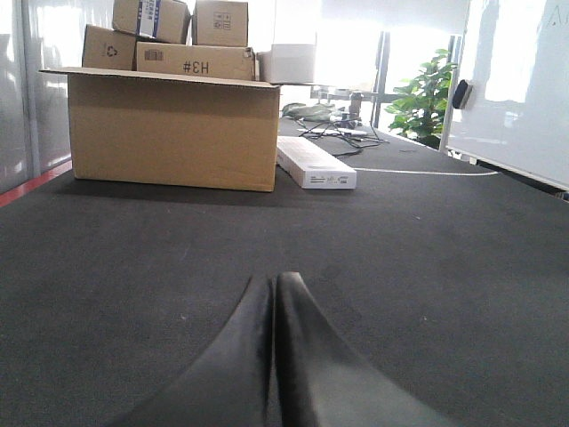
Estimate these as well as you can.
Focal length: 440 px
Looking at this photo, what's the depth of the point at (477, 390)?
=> approx. 39.6cm
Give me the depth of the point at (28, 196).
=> approx. 85.2cm
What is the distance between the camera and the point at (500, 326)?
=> approx. 50.6cm
